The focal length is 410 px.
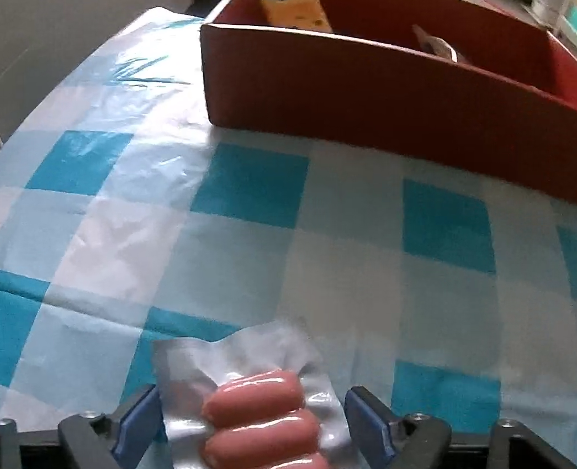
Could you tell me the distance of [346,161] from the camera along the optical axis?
0.236m

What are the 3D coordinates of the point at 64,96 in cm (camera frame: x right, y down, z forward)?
(-16.8, -11.3, 27.3)

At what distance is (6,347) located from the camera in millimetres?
153

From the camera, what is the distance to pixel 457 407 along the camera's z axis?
0.506 ft

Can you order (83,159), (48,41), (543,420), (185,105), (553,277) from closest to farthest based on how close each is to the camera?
(543,420), (553,277), (83,159), (185,105), (48,41)

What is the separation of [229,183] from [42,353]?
0.419ft

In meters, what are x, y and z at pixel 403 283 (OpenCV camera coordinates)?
(0.055, 0.022, 0.189)

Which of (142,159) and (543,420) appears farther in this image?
(142,159)

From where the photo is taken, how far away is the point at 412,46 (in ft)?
1.121

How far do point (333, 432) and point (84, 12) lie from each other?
52.8 centimetres

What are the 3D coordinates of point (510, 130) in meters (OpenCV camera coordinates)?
(0.131, -0.066, 0.214)

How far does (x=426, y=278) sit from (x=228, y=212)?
10.3cm

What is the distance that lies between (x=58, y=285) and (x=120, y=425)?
0.108 metres

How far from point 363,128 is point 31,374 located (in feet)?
0.714

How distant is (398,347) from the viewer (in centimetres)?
16.9

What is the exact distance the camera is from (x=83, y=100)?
267 mm

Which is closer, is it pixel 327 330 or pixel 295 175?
pixel 327 330

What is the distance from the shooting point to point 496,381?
162mm

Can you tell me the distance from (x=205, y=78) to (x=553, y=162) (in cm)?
21.8

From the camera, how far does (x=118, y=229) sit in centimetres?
19.5

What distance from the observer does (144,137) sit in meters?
0.240

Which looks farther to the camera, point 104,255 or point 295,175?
point 295,175

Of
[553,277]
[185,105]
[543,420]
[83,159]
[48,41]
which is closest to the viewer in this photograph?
[543,420]
